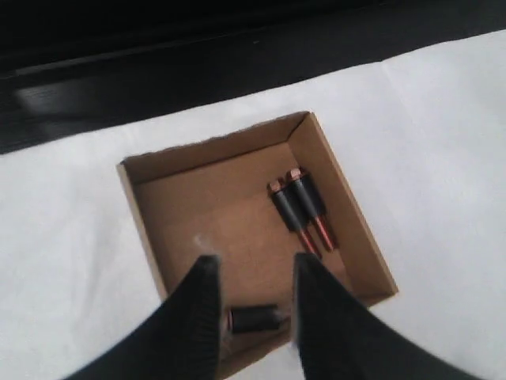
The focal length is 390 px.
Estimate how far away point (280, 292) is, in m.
0.31
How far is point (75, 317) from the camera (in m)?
0.29
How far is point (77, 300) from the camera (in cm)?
29.1
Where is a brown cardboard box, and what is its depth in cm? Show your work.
Pixel: (199, 201)
Opposite edges: (232, 134), (276, 302)
Span in the image = √((276 − 232)² + (302 − 134)²) = 174 px
True span ≈ 13.8 cm
Depth = focal length × true span / span in the image = 390 × 13.8 / 174 = 30.9 cm
